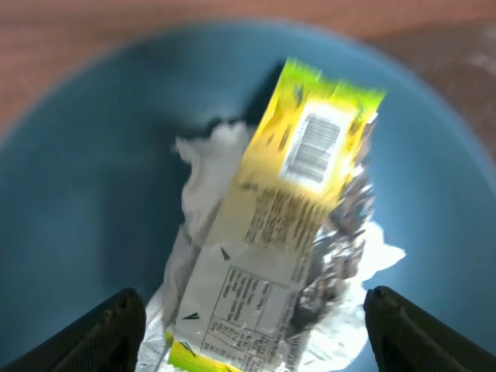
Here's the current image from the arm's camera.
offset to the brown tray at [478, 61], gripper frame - right 14.1 centimetres, up 5.1 centimetres and forward 15.0 centimetres
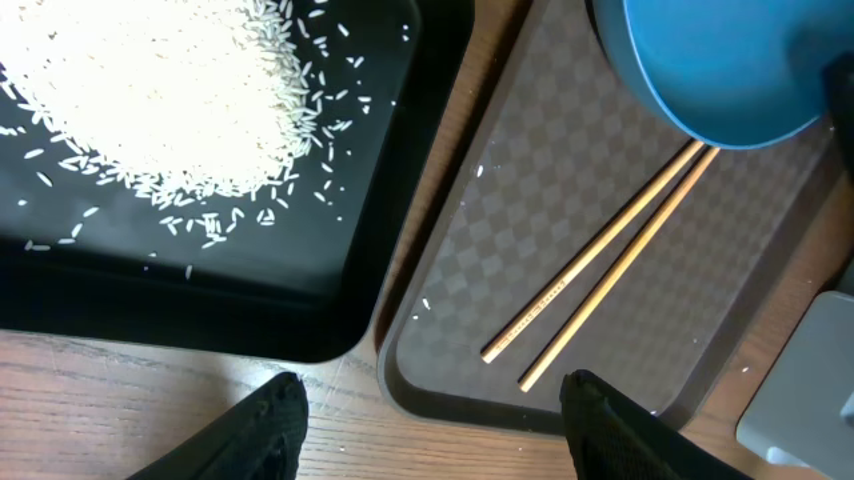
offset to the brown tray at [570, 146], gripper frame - right 8.4 centimetres, up 1.0 centimetres and forward 18.6 centimetres
